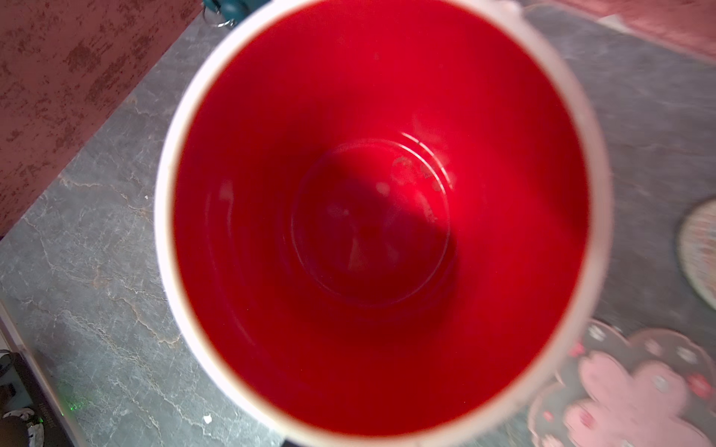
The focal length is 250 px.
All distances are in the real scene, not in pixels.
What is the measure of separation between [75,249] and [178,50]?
310 millimetres

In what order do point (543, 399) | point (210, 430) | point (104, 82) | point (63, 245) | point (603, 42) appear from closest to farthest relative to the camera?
point (543, 399)
point (210, 430)
point (603, 42)
point (63, 245)
point (104, 82)

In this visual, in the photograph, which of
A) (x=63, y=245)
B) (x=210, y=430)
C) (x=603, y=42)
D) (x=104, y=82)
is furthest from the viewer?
(x=104, y=82)

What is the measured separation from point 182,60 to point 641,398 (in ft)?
2.127

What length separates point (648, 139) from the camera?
0.826ft

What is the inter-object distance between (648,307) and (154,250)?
0.525 metres

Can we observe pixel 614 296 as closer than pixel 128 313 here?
Yes

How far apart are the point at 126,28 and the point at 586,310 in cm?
61.2

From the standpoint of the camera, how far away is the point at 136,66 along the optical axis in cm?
43.3

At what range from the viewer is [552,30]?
297 mm

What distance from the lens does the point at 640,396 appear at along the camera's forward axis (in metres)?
0.206

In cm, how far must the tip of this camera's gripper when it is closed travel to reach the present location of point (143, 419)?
33.1

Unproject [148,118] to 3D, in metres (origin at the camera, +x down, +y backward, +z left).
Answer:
(-0.138, -0.373, 0.305)

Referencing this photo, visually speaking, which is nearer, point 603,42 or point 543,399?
point 543,399

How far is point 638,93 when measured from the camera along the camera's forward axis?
26.3 cm

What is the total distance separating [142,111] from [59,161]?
7.41 inches

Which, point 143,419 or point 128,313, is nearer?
point 143,419

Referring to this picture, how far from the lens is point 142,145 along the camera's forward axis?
363 mm

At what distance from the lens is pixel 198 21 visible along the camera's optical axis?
0.404 metres

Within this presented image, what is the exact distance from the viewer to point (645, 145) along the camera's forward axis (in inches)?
9.88

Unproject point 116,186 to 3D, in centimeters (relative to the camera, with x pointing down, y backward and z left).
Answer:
(-4.1, -35.4, 33.4)

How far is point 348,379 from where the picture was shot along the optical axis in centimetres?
6.6

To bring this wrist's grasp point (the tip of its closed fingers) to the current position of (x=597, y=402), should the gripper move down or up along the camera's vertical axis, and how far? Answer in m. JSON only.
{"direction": "down", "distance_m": 0.096}

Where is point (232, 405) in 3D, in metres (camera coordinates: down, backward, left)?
(0.184, -0.261, 0.126)

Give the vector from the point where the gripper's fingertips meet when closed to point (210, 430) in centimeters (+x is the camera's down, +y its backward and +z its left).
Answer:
(15.7, -16.5, 14.7)

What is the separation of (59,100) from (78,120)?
0.116 feet

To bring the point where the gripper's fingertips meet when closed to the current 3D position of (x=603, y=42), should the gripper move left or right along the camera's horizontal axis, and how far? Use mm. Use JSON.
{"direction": "right", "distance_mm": 284}
